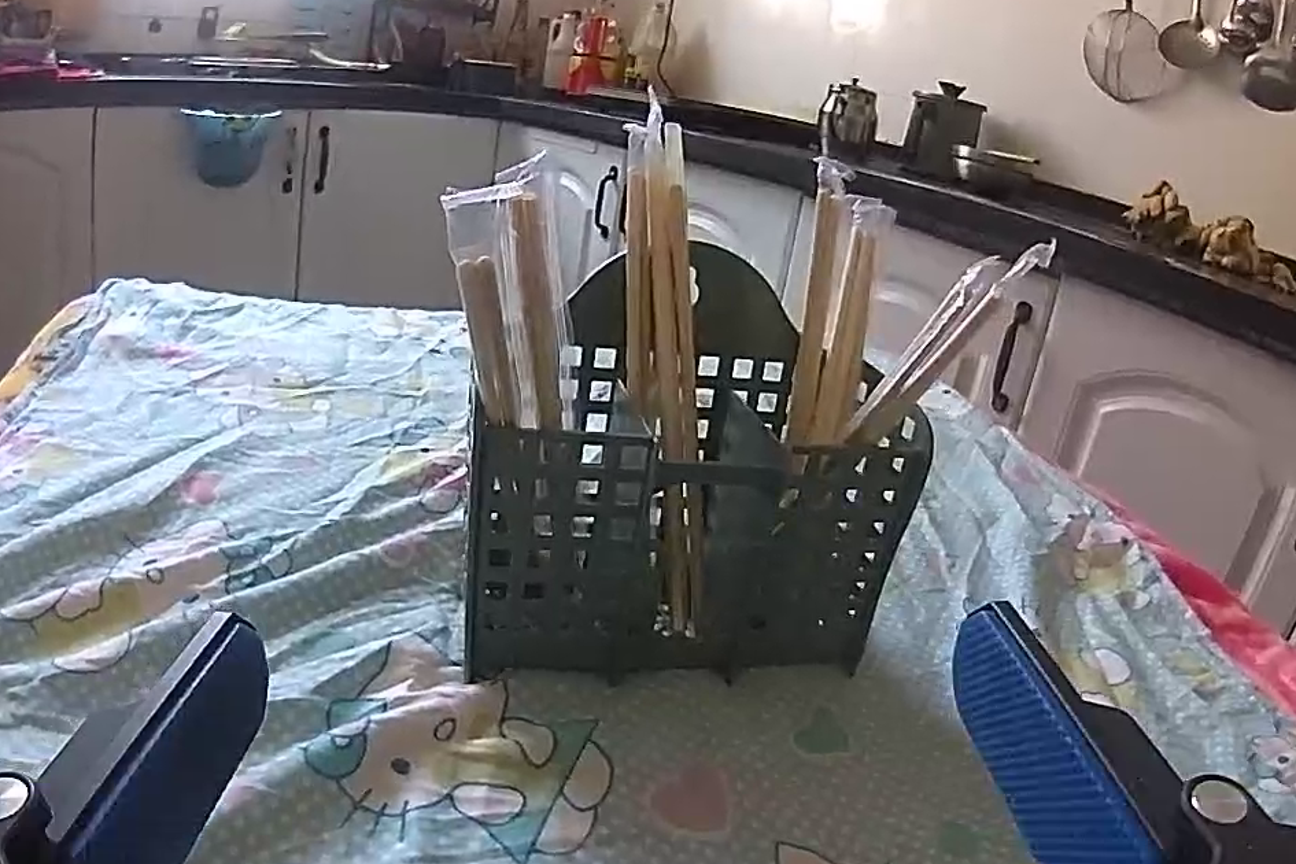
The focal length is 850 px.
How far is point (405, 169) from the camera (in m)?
1.62
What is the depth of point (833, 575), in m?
0.33
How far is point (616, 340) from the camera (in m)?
0.35
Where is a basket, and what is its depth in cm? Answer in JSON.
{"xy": [565, 508], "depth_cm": 29.9}
